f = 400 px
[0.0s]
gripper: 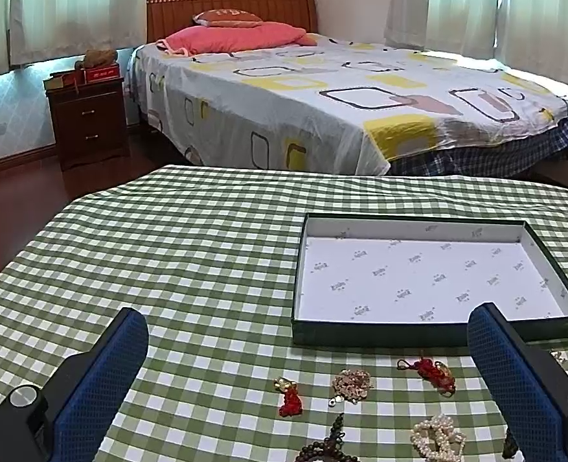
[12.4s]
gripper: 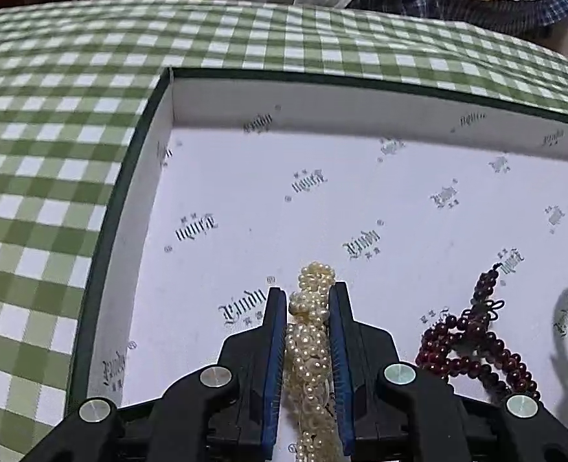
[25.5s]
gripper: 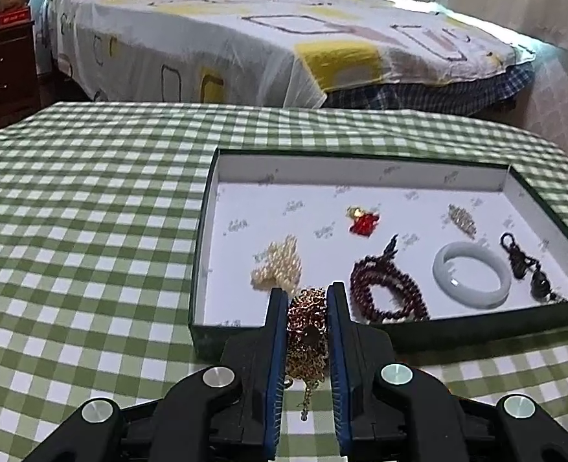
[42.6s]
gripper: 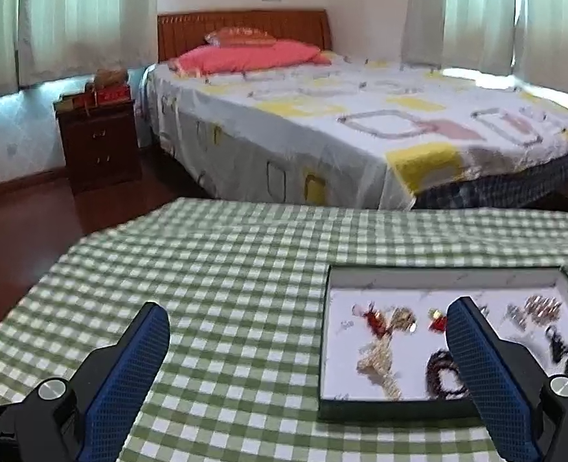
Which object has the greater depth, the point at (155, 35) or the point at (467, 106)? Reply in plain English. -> My answer is the point at (155, 35).
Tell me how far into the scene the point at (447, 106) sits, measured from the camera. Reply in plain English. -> Around 1.224 meters.
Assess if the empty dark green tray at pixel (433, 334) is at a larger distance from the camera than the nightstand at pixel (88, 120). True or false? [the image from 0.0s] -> False.
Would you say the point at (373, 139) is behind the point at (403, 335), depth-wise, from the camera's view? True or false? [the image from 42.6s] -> True.
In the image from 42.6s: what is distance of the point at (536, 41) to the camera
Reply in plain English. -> About 1.474 meters from the camera.
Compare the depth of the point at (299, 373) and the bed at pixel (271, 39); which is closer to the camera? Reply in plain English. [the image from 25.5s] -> The point at (299, 373) is closer.
